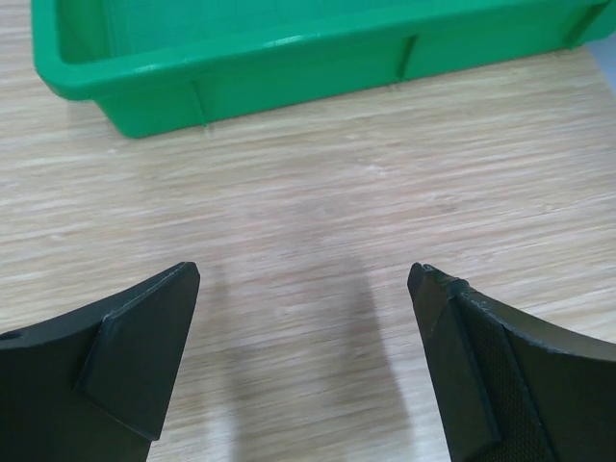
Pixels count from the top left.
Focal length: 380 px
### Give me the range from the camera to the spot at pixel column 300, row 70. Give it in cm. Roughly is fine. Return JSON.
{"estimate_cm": 20}

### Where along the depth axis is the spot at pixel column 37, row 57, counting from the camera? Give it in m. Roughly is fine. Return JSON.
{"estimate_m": 0.17}

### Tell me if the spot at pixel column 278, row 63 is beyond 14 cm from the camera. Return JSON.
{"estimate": true}

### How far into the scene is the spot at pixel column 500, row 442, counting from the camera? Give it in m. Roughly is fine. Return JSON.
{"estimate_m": 0.08}

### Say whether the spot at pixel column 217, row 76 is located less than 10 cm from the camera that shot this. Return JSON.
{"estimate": false}

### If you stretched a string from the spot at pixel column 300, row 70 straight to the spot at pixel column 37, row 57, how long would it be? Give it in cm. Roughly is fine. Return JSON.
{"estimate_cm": 12}

